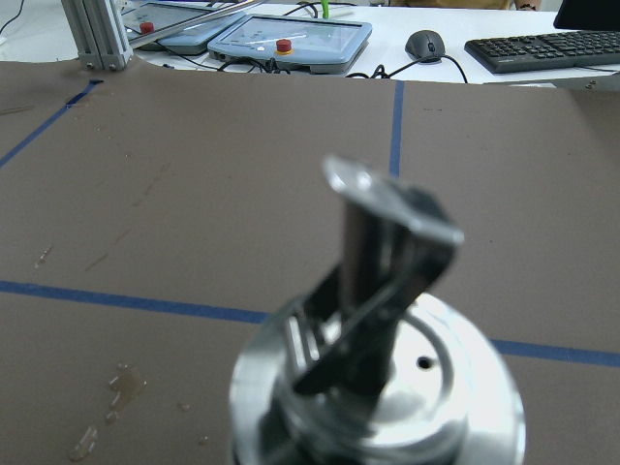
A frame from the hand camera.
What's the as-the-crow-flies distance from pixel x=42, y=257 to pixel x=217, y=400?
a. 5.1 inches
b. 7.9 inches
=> b
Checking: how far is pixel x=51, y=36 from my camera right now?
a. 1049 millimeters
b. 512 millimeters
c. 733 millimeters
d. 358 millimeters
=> a
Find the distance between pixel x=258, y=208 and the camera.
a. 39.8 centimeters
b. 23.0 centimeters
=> a
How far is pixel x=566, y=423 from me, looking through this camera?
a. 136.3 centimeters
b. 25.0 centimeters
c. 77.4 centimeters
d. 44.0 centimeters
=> b
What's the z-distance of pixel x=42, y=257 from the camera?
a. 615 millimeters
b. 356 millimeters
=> b
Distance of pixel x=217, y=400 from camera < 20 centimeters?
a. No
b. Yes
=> a
